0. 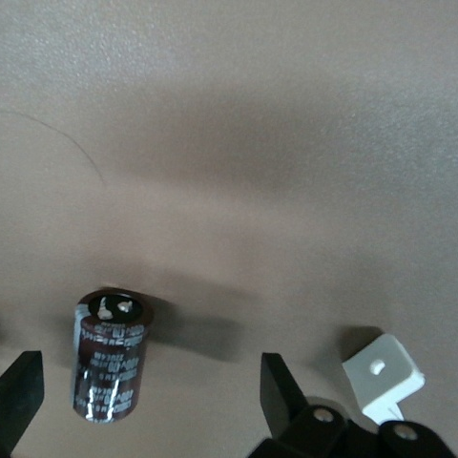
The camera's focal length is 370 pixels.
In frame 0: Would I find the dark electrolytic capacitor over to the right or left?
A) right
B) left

B) left

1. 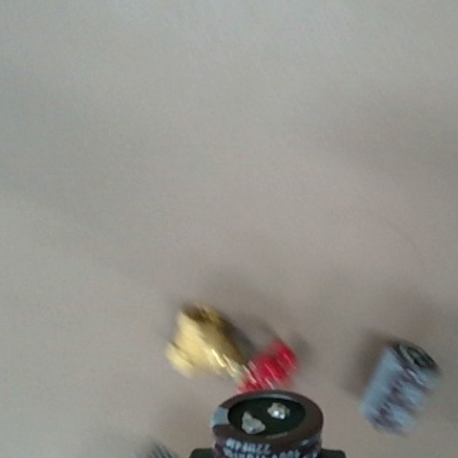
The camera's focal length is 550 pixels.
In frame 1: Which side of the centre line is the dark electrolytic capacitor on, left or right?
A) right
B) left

A) right

